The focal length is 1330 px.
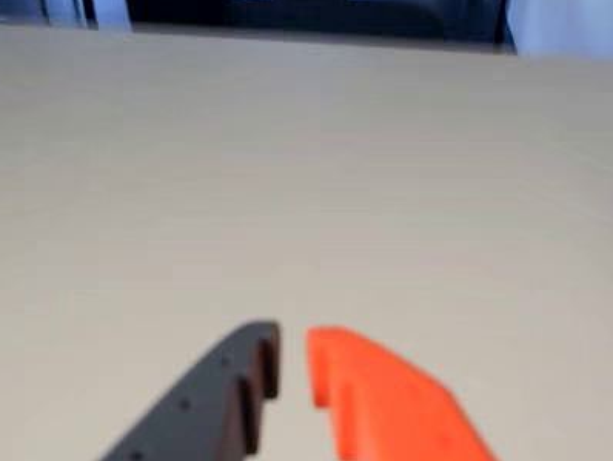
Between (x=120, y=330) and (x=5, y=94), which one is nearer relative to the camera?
(x=120, y=330)

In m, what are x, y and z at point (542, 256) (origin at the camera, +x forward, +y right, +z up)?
(0.641, 0.113, -0.013)

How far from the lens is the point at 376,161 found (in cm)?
74.4

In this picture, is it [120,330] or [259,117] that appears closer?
[120,330]

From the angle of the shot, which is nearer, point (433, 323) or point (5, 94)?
point (433, 323)

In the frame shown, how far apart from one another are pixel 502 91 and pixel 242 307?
326mm

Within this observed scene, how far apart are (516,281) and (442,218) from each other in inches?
2.83

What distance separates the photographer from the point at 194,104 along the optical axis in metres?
0.82

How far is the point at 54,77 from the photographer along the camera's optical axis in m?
0.86

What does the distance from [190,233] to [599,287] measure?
0.650 ft

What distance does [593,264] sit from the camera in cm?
63.5

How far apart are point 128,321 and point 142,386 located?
0.184 feet

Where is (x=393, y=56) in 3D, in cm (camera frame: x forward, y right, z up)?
(89.2, 5.8, 11.7)

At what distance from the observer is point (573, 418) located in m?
0.52

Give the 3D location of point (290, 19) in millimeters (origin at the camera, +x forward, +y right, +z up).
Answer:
(1853, -22, 294)

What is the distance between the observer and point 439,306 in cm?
59.7

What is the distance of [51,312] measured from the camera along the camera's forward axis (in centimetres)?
59.1

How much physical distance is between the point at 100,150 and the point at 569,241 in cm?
26.6

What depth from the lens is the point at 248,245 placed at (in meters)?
0.65

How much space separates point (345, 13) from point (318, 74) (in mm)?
1031

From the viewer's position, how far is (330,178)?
0.72 meters
